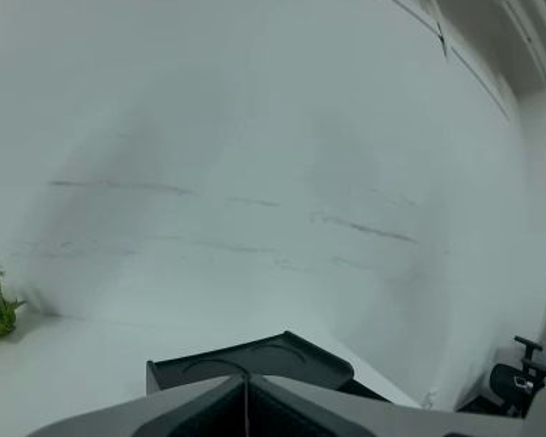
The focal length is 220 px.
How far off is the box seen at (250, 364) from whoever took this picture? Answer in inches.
8.5 inches
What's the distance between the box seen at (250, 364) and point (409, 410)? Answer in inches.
8.1 inches
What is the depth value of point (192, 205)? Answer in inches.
16.2 inches
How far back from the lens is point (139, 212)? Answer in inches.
14.8 inches
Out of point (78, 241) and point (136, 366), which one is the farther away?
point (78, 241)
